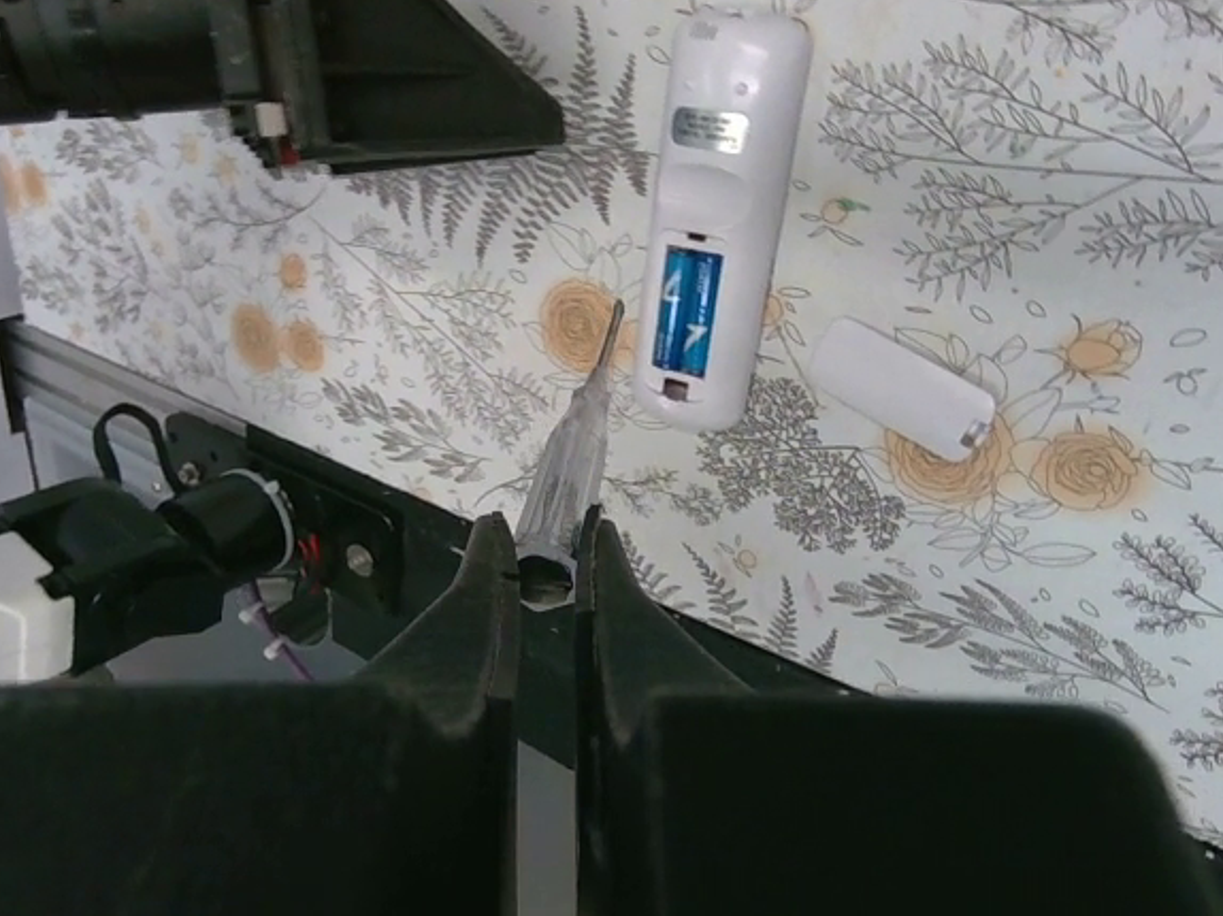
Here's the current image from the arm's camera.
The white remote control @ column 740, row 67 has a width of 4.4cm.
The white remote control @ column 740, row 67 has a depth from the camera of 26.0cm.
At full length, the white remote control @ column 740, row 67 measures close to 14.0cm.
